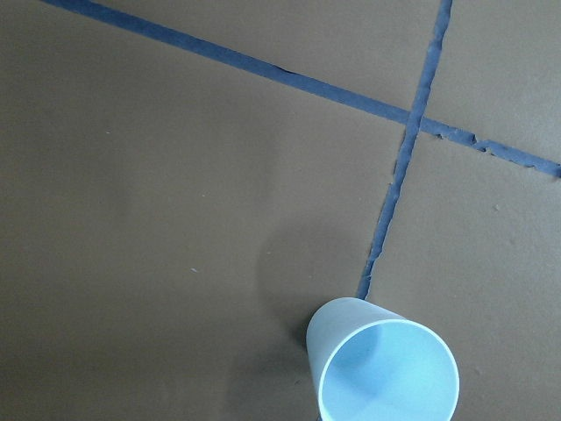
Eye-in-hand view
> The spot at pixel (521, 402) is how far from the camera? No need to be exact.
about 0.31 metres
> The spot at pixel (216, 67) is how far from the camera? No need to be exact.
about 0.27 metres
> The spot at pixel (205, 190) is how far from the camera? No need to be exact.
about 0.27 metres
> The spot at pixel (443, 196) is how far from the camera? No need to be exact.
about 0.30 metres
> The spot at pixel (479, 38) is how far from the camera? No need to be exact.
about 0.29 metres
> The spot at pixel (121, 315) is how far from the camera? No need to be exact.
about 0.27 metres
